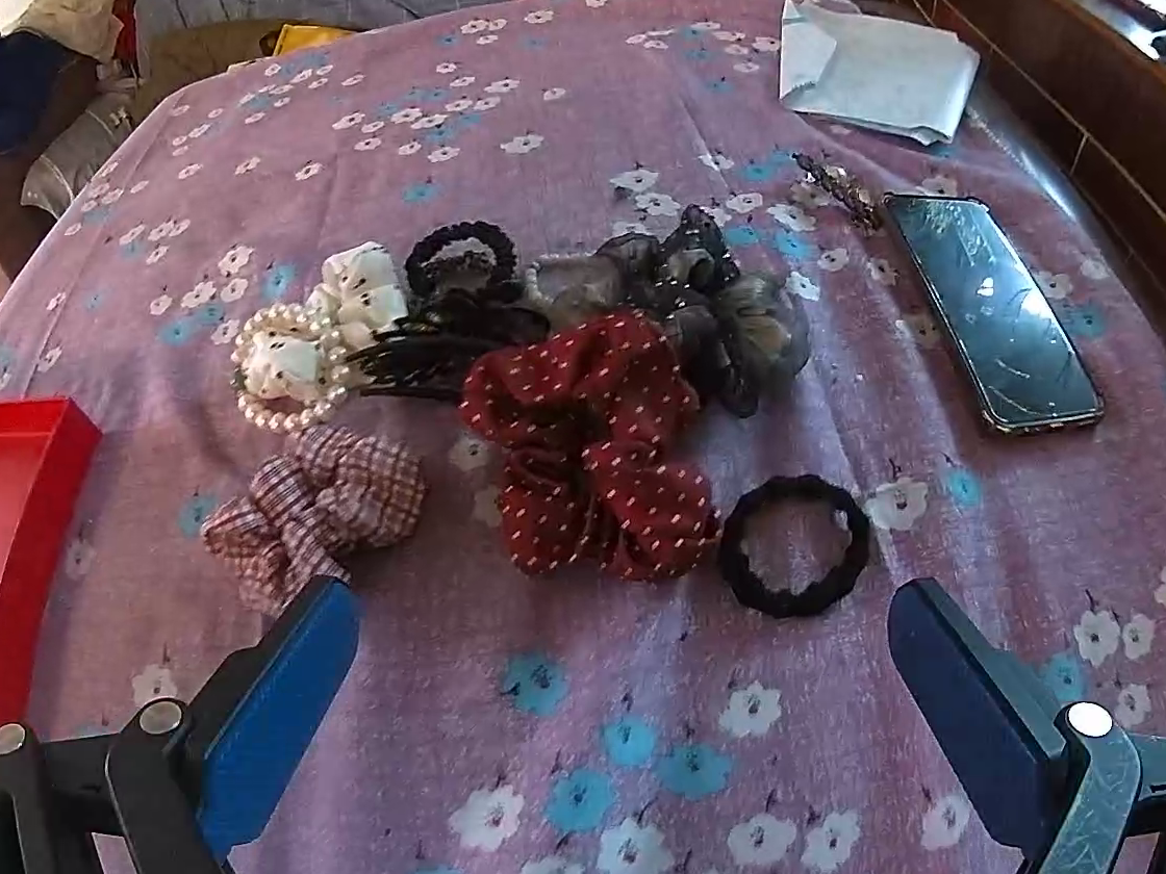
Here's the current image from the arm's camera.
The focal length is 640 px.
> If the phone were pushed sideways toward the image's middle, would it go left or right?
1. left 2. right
1.
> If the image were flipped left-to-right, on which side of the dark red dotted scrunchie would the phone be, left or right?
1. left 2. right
1.
